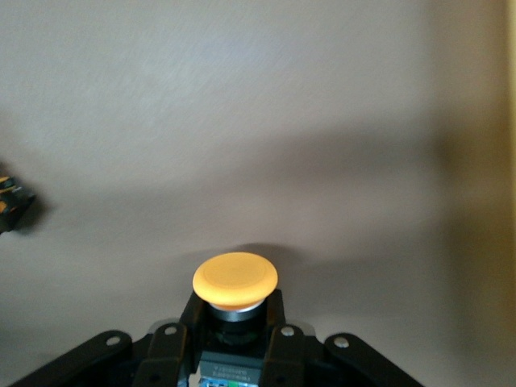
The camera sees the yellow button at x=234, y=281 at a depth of 14 centimeters.
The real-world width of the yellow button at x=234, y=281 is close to 4 centimeters.
